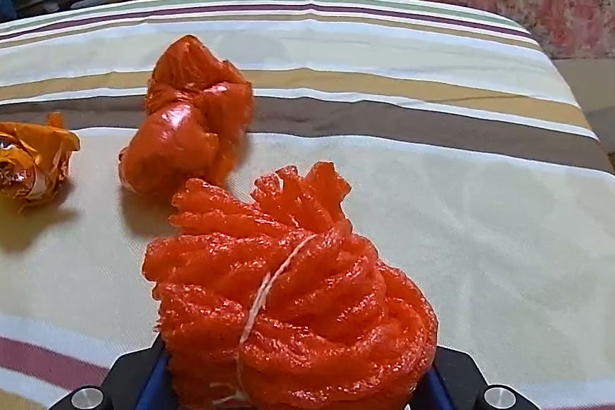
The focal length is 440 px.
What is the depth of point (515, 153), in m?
0.196
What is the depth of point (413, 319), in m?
0.087
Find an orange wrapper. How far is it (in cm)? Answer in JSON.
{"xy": [14, 160], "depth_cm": 15.0}
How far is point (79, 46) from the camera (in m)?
0.290
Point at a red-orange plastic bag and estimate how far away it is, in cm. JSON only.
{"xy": [280, 313], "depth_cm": 8.6}
